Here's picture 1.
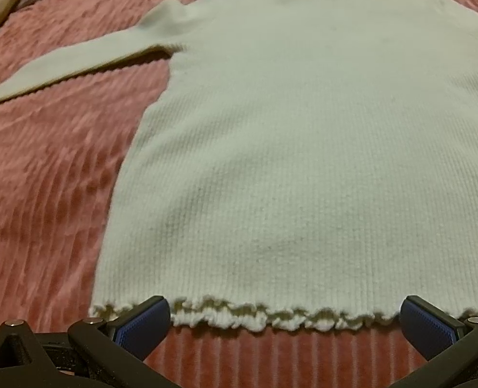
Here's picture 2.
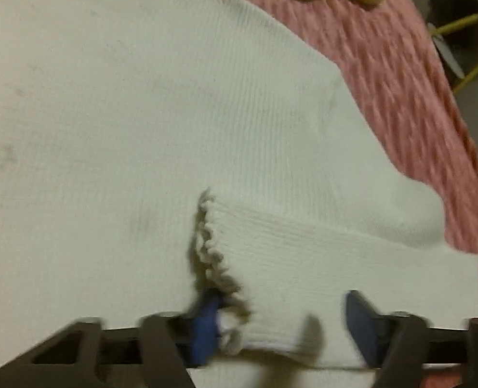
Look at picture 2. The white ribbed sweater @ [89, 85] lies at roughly 15.5 centimetres from the camera.
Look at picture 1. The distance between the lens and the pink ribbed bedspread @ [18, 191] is 31.0 centimetres.
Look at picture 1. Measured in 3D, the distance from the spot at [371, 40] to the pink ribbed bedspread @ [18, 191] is 42.5 centimetres.
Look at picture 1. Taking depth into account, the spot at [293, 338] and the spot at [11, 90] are 51.2 centimetres apart.
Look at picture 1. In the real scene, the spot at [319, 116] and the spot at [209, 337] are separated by 20.4 centimetres, point to point.
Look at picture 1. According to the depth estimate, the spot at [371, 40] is 38.7 centimetres from the camera.
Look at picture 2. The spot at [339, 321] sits 18.0 centimetres from the camera.
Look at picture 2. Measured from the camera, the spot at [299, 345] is 15.7 centimetres away.
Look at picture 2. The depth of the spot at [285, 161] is 20.8 centimetres.
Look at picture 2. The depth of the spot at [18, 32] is 13.9 centimetres.
